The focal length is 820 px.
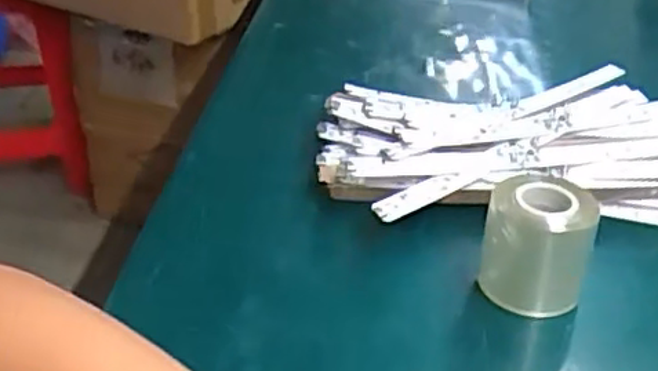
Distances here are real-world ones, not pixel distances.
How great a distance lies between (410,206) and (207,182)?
145 mm

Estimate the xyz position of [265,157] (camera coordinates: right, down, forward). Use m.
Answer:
(-0.046, -0.021, 0.609)

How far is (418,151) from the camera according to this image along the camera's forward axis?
0.58m

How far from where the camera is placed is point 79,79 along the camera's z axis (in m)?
1.69

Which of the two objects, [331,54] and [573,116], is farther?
[331,54]

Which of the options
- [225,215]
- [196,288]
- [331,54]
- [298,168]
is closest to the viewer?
[196,288]

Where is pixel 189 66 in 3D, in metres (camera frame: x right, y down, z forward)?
(-0.266, -0.230, 1.603)

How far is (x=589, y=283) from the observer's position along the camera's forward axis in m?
0.50

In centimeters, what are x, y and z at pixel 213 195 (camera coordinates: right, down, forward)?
(-7.7, 0.6, 56.4)

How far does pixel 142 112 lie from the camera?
66.06 inches

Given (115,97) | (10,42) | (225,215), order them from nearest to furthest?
(225,215) → (115,97) → (10,42)

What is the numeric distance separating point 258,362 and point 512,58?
1.741 ft

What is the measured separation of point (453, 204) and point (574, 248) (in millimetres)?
131

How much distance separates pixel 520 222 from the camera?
457mm

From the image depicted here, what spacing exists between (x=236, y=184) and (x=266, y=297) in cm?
11.6

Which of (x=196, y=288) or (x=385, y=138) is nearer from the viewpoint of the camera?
(x=196, y=288)

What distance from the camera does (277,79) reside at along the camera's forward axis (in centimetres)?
75.1

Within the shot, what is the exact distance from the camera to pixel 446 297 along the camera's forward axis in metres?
0.50

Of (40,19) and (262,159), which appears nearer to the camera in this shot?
(262,159)

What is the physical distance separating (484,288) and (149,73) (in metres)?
1.25

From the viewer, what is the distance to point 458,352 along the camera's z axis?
463 millimetres

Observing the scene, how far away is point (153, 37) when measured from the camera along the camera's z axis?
5.138 feet

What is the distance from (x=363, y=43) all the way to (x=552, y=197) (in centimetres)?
37.8
